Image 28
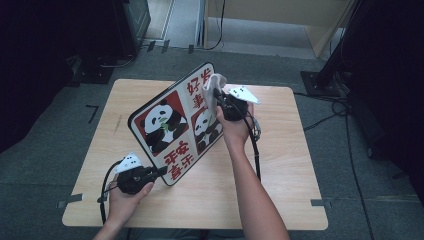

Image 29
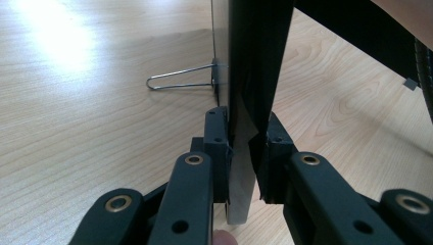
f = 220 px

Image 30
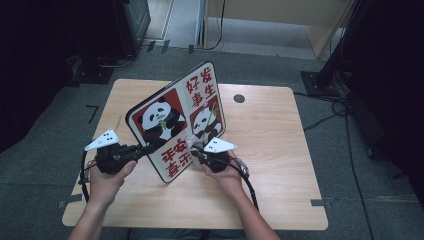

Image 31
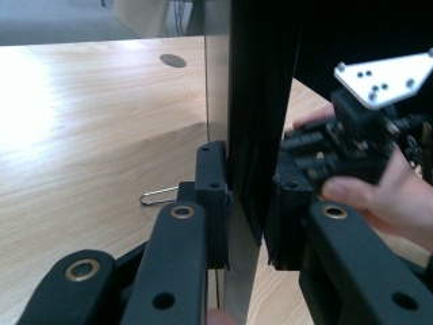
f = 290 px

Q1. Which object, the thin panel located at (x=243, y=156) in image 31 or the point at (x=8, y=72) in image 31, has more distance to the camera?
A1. I'd go with the point at (x=8, y=72) in image 31.

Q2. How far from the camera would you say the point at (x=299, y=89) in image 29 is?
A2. 0.306 m from the camera.

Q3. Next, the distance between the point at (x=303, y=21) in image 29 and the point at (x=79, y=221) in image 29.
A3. 0.544 m

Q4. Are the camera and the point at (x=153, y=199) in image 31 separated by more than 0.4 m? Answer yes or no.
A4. No

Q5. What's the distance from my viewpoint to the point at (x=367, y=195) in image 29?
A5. I'd estimate 0.215 m.

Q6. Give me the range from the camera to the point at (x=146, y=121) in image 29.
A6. Depth: 0.197 m.

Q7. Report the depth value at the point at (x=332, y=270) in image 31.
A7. The depth is 0.061 m.

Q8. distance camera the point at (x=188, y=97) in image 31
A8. 0.453 m, roughly.

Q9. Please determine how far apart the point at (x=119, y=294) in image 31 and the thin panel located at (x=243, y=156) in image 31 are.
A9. Roughly 0.044 m.

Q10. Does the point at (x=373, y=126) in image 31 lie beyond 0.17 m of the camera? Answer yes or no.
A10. Yes

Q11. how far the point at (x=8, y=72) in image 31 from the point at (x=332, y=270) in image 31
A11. ~0.437 m

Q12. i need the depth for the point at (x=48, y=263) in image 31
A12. Depth: 0.218 m.

